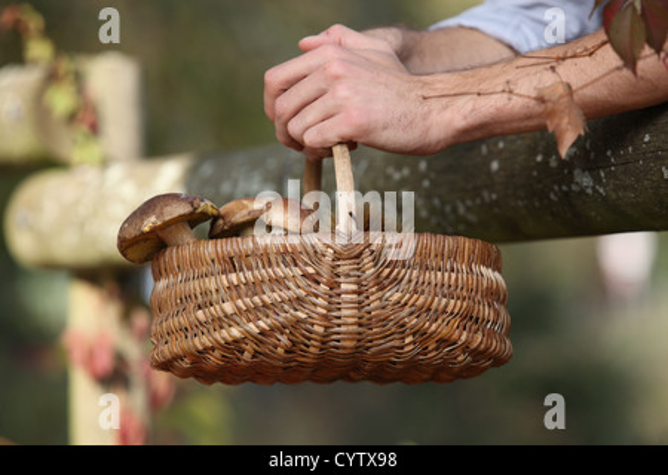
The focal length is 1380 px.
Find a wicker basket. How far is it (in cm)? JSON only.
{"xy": [330, 310], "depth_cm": 89.2}
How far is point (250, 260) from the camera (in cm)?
90.1
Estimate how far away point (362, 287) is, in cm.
89.5
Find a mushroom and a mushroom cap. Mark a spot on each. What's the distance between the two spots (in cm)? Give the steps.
Mushroom: at (264, 215), depth ~ 95.5 cm
Mushroom cap: at (159, 218), depth ~ 93.8 cm
Difference across the image ~ 7.1 cm
Depth difference = 95.5 - 93.8 = 1.7 cm
Distance = sqrt(difference across the image**2 + depth difference**2) = sqrt(7.1**2 + 1.7**2) = 7.3 cm
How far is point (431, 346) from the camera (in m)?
0.919
